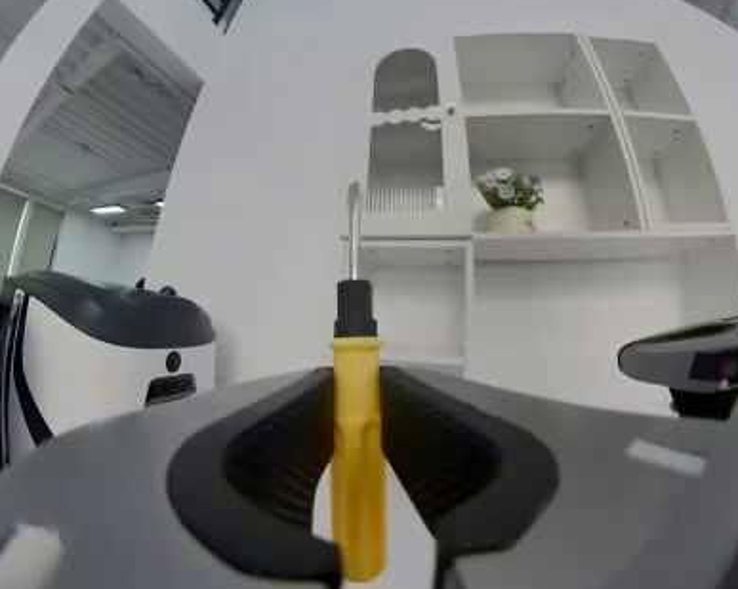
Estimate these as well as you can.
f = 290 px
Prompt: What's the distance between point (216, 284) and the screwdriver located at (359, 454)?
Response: Point (216, 284) and the screwdriver located at (359, 454) sit about 112.8 cm from each other.

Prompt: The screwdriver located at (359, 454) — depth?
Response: From the look of it, the screwdriver located at (359, 454) is 11.3 cm from the camera.

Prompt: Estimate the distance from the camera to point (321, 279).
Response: Seen from the camera, point (321, 279) lies at a depth of 93.0 cm.

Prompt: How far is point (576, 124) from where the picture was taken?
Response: Point (576, 124) appears at a camera distance of 56.5 cm.

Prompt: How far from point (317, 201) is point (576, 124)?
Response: The distance from point (576, 124) to point (317, 201) is 83.4 cm.

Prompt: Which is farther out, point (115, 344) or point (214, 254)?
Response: Of point (115, 344) and point (214, 254), the one farther from the camera is point (214, 254).

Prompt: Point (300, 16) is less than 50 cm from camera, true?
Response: No.

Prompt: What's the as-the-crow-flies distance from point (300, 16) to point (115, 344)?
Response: Point (300, 16) and point (115, 344) sit about 178.8 cm from each other.

